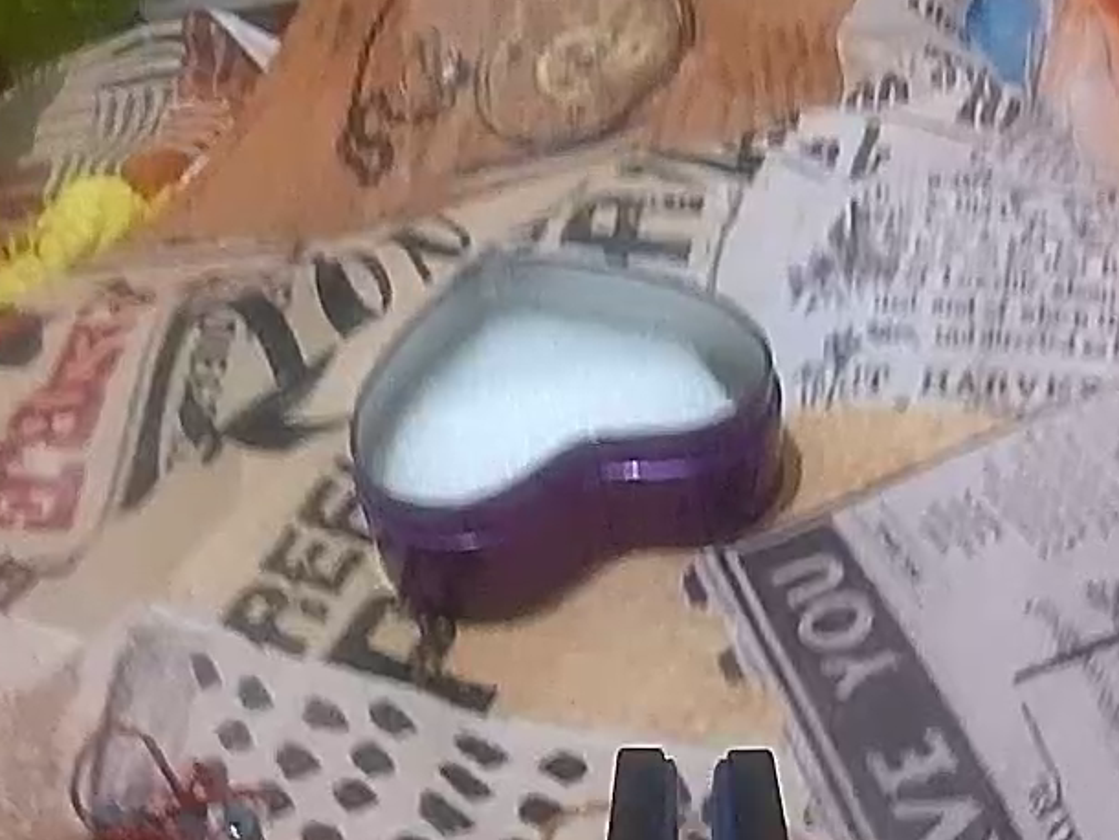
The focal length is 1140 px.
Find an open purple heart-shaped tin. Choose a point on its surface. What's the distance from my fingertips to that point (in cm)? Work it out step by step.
Where the fingertips would meet: at (679, 819), depth: about 12.9 cm
Open purple heart-shaped tin: at (569, 442), depth: about 24.1 cm
Ahead = object depth - fingertip depth = 24.1 - 12.9 = 11.2 cm
Right of the fingertips: about -2.2 cm
Down from the fingertips: about -5.0 cm
Distance = sqrt(ahead^2 + right^2 + down^2) = sqrt(11.2^2 + (-2.2)^2 + (-5.0)^2) = 12.5 cm
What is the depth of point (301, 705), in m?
0.235
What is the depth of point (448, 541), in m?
0.239
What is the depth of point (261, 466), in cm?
29.6
